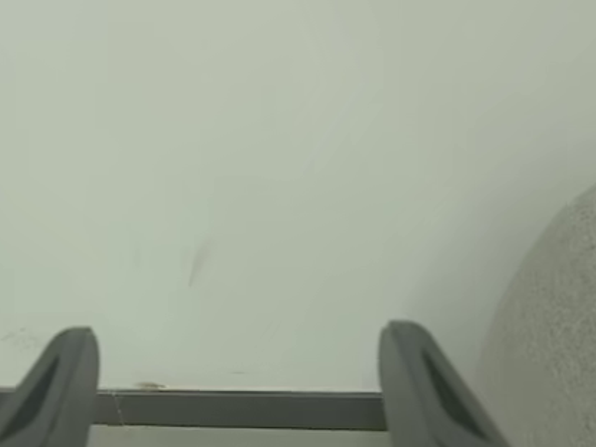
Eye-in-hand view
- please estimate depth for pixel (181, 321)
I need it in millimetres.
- Around 578mm.
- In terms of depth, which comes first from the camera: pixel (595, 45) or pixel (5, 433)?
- Pixel (5, 433).
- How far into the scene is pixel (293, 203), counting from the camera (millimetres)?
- Around 508mm.
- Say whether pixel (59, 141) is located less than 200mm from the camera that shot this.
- No.
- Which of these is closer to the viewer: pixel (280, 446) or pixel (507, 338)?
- Pixel (507, 338).
